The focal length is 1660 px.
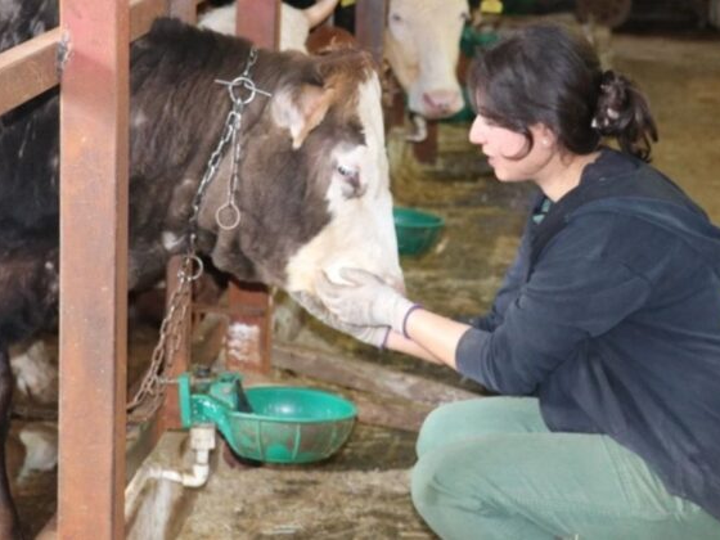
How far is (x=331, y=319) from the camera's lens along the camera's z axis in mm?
4228

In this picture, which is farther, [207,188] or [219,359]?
[219,359]

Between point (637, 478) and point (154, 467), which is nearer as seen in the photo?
point (637, 478)

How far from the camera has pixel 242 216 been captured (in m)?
4.26

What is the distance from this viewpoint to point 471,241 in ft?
30.1

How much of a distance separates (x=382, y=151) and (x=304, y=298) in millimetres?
439

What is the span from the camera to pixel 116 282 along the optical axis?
3.10 m

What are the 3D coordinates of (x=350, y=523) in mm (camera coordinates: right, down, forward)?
(-29, 761, 4970)

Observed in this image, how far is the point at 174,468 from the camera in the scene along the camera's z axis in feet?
15.7

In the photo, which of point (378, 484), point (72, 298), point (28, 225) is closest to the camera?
point (72, 298)

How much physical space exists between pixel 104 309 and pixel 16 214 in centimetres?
111

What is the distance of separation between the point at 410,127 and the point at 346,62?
6.96 m

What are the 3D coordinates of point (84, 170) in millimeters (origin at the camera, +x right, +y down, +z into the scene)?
(-506, -183, 3053)

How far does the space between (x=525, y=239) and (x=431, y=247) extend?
14.5 feet

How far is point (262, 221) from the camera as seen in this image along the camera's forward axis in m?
4.26

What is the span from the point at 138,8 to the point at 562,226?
1.10 metres

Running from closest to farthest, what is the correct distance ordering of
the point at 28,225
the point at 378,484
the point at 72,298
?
the point at 72,298
the point at 28,225
the point at 378,484

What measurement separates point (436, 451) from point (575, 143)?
0.77m

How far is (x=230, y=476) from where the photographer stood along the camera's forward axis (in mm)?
5265

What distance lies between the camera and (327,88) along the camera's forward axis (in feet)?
13.5

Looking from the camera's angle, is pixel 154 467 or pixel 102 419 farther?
pixel 154 467

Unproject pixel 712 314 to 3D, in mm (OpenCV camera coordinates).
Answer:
(747, 94, 3499)

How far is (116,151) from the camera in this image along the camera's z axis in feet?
9.94
